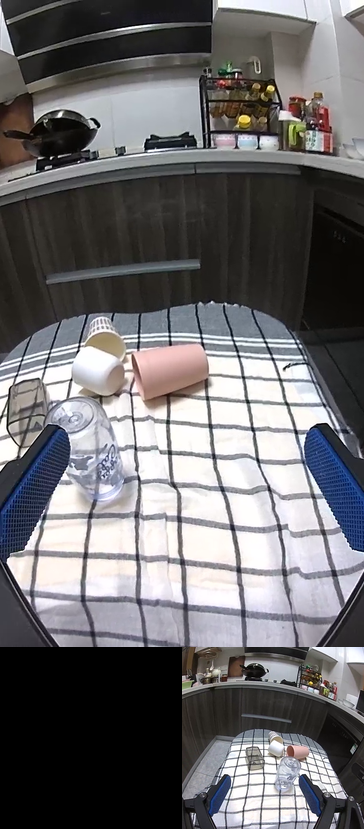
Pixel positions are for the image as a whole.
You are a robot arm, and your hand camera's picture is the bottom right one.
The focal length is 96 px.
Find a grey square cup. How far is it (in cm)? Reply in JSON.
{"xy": [254, 758], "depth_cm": 36.9}
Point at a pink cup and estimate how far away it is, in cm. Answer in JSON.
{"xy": [297, 752], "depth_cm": 42.2}
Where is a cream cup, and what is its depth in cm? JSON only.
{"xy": [275, 737], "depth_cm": 48.4}
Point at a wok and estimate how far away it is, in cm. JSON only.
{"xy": [255, 670], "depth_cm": 81.4}
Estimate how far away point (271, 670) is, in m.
1.075
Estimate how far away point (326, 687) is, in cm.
88.4
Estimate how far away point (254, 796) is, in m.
0.295
